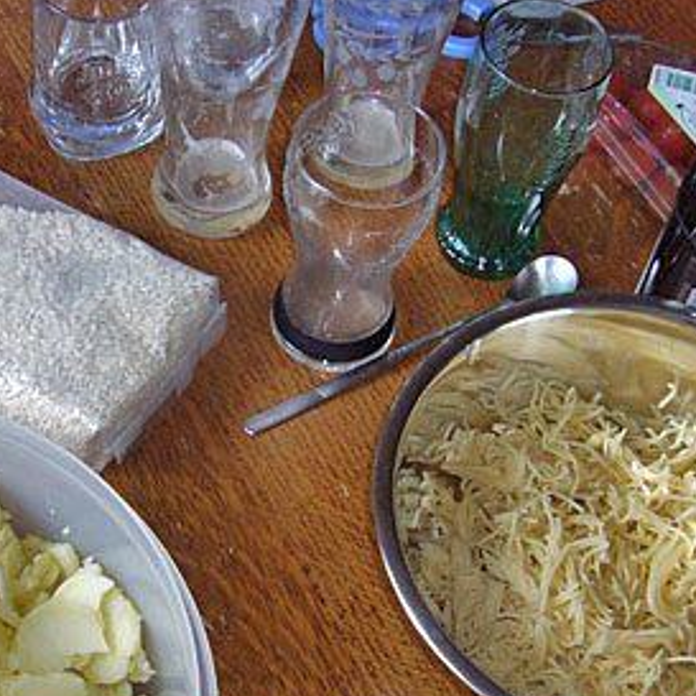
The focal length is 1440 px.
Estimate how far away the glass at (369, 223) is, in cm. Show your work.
Opposite edges: (326, 101), (304, 365)
Actual size ~ 14.5 cm
Size in the image = sqrt((326 - 304)**2 + (365 - 101)**2) = 265 px
Distance from the camera = focal length * actual size / size in the image = 1440 * 14.5 / 265 = 78.8 cm
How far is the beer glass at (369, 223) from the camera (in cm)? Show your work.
Opposite edges: (331, 105), (308, 366)
Actual size ~ 14.4 cm
Size in the image = sqrt((331 - 308)**2 + (366 - 105)**2) = 262 px
Distance from the camera = focal length * actual size / size in the image = 1440 * 14.4 / 262 = 79.1 cm
